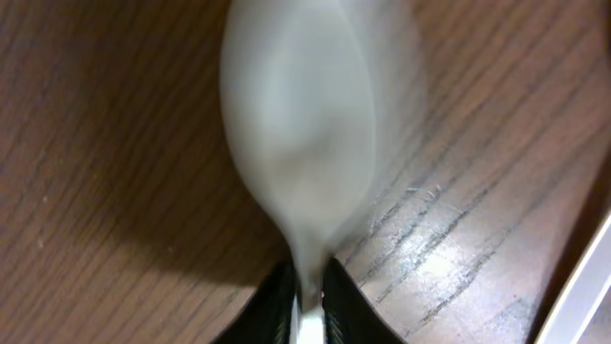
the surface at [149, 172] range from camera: 87 mm
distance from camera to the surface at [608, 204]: 88 mm
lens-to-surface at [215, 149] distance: 85 mm
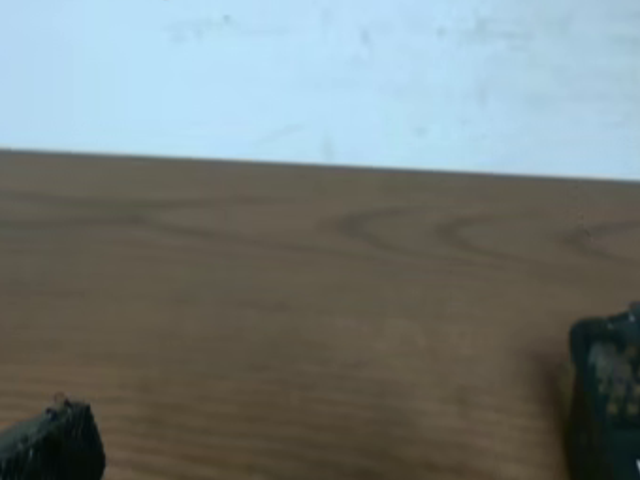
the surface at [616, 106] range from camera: 544 mm
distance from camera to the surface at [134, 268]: 503 mm
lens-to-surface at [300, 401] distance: 394 mm
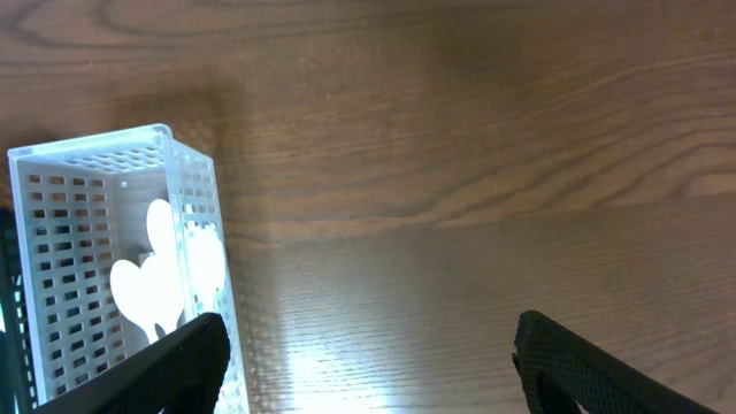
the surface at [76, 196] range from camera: 320 mm
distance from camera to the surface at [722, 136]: 327 mm
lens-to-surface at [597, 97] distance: 334 mm
